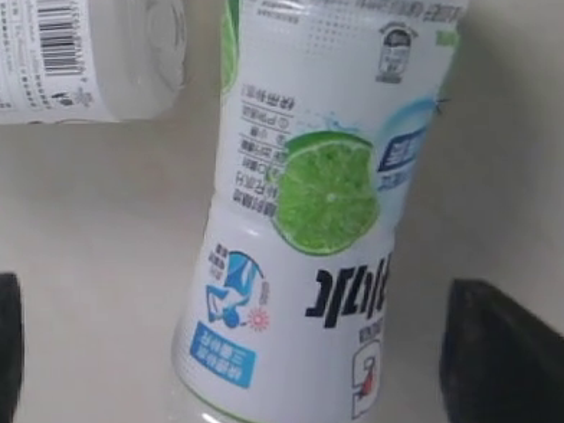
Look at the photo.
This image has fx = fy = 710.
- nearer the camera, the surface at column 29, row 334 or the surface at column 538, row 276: the surface at column 538, row 276
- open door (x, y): not in this picture
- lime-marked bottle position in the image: column 330, row 200
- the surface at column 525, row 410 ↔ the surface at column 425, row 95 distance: 11.4 cm
